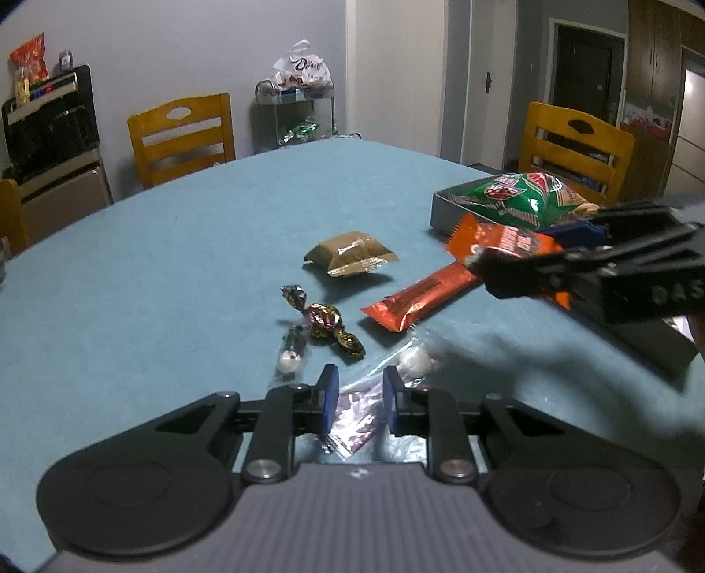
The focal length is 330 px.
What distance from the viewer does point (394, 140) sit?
2222 millimetres

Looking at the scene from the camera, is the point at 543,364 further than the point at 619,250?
Yes

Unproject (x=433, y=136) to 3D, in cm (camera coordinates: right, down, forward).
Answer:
(59.5, -117.1, 229.1)

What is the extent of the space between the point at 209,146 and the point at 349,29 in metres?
1.046

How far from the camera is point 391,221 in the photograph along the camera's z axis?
36.8cm

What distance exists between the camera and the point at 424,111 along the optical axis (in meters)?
2.206

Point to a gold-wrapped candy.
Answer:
(328, 324)

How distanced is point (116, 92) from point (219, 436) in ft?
4.945

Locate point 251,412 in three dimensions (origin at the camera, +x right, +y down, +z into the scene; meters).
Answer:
(-0.031, 0.037, 0.086)

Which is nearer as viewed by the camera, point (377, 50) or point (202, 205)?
point (202, 205)

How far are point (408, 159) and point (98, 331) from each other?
0.565m

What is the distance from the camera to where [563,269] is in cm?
11.5

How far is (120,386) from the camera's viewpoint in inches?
7.10

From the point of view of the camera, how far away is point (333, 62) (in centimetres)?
147.4

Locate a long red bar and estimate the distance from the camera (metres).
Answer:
(422, 295), 0.234 metres

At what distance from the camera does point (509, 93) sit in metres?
2.624

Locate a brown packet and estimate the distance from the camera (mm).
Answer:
[350, 253], 253 mm

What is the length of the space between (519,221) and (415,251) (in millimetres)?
110

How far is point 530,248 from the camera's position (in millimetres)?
141

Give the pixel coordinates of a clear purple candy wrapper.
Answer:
(359, 407)

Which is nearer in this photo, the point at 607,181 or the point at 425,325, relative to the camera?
the point at 425,325

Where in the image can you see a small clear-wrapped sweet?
(290,357)
